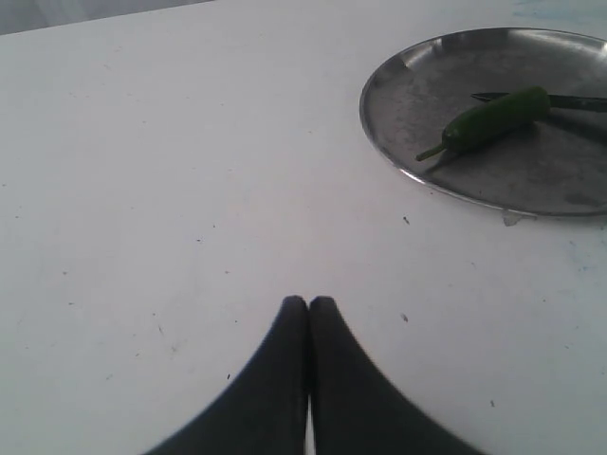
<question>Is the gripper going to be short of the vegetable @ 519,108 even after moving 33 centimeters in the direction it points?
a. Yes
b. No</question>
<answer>b. No</answer>
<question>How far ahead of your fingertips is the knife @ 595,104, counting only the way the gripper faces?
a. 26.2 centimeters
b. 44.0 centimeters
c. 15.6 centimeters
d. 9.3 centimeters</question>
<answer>a. 26.2 centimeters</answer>
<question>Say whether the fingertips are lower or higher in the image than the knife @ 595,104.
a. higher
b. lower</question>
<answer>b. lower</answer>
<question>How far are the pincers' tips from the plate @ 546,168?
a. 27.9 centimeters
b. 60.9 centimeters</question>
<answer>a. 27.9 centimeters</answer>
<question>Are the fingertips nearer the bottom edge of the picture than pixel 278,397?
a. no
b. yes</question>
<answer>a. no</answer>
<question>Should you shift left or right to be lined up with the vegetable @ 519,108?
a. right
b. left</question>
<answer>a. right</answer>
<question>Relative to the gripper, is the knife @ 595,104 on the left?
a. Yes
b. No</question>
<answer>b. No</answer>
